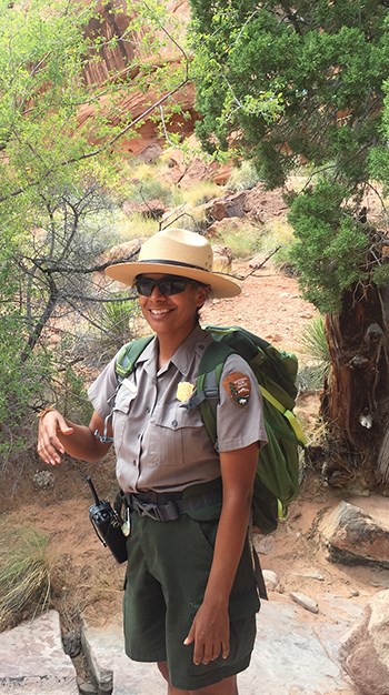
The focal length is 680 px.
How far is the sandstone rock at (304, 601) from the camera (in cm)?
440.6
